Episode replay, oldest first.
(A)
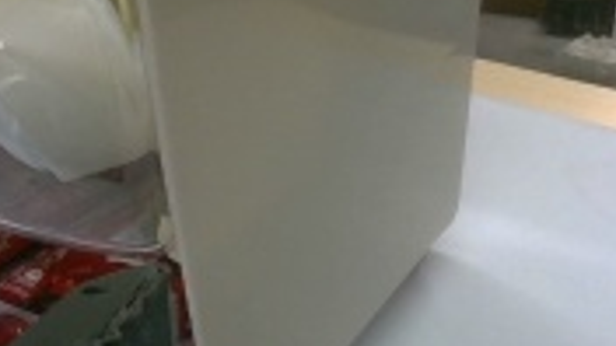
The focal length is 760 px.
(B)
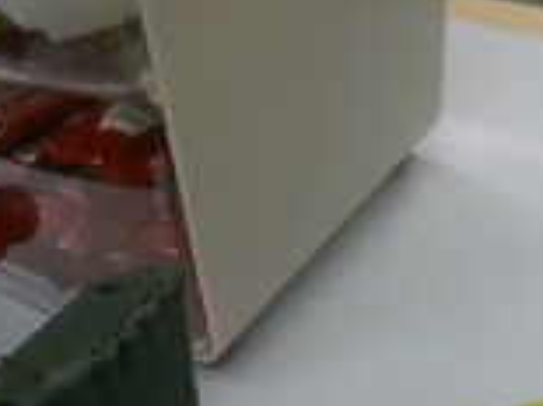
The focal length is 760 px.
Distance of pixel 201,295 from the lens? 8.3 inches
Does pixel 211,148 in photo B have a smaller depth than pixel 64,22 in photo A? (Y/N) N
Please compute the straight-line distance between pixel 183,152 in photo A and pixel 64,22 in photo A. 1.2 inches
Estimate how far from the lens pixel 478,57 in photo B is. 16.2 inches
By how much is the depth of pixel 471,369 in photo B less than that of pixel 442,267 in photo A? 2.9 inches
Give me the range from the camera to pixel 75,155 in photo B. 8.5 inches
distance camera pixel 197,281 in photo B 8.2 inches
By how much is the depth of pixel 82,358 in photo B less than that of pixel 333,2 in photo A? 3.9 inches
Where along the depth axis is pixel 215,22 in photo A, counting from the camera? 5.6 inches
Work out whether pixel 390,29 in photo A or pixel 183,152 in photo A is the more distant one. pixel 390,29 in photo A
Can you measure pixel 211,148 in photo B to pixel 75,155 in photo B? 1.7 inches
